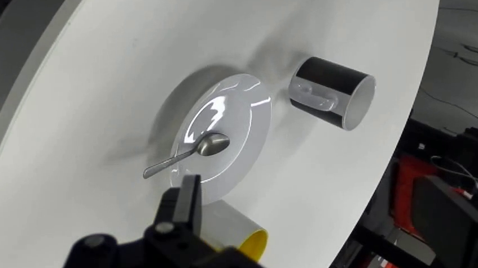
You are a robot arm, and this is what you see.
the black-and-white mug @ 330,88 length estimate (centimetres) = 12.5
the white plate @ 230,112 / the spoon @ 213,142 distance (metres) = 0.047
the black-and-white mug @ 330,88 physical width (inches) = 3.2
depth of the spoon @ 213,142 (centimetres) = 49.5
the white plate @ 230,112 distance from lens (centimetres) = 50.8
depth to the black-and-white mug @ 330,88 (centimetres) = 55.1
